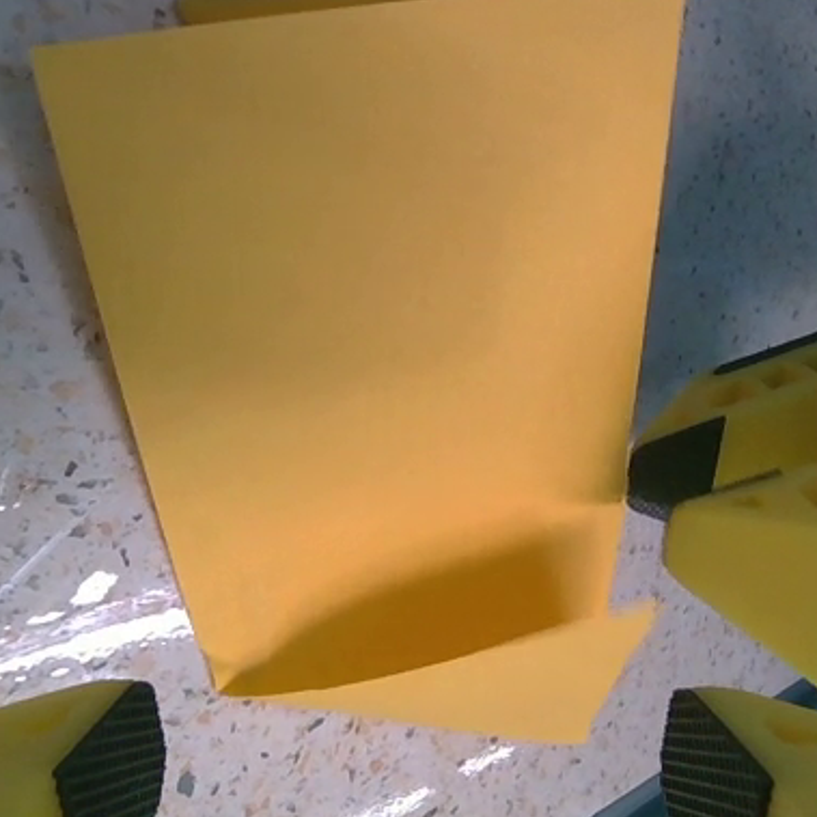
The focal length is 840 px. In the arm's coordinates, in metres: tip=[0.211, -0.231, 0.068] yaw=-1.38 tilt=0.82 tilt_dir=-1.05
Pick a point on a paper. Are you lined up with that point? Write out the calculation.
Paper: at (365, 220)
Going straight down, the gripper lands at: (148, 567)
Gap right in the picture: about 0.028 m
Gap up in the picture: about 0.054 m
Picture right, in the arm's axes = (cos(yaw), sin(yaw)) = (cos(-1.38), sin(-1.38)) = (0.190, -0.982)
Picture up, in the arm's axes = (-sin(yaw), cos(yaw)) = (0.982, 0.190)
Move = gap right * picture right + gap up * picture up = 0.028 * (0.190, -0.982) + 0.054 * (0.982, 0.190) = (0.058, -0.017) m
Goal = tip + move = (0.211, -0.231) + (0.058, -0.017) = (0.269, -0.248) m
Distance to move = sqrt(0.058^2 + (-0.017)^2) = 0.060 m
Lined up (within 0.02 m)? 0.060 >= 0.02, so no
